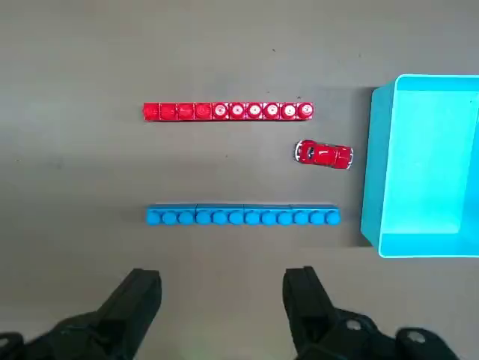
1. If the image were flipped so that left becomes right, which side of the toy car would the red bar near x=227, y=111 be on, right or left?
Right.
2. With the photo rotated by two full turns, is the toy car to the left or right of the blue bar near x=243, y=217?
Right.
